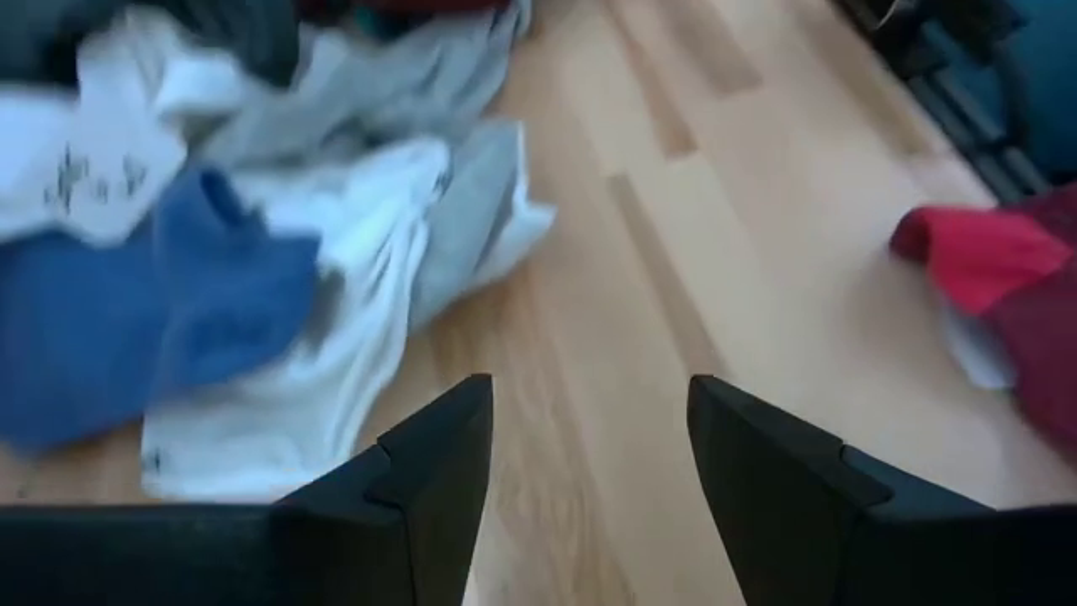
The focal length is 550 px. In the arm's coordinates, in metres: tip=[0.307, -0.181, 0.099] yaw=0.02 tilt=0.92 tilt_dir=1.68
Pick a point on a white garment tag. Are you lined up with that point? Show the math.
White garment tag: pixel (98, 174)
Where the gripper would land if lowered vertically: (603, 502)
Gap right in the picture ~ -0.179 m
Gap up in the picture ~ 0.106 m
Picture right, in the arm's axes = (cos(yaw), sin(yaw)) = (cos(0.02), sin(0.02)) = (1.000, 0.020)
Picture up, in the arm's axes = (-sin(yaw), cos(yaw)) = (-0.020, 1.000)
Move = gap right * picture right + gap up * picture up = -0.179 * (1.000, 0.020) + 0.106 * (-0.020, 1.000) = (-0.181, 0.102) m
Target = tip + move = (0.307, -0.181) + (-0.181, 0.102) = (0.126, -0.079) m
Length of the move = sqrt((-0.181)**2 + 0.102**2) = 0.208 m
Lined up (within 0.02 m)? 0.208 >= 0.02, so no
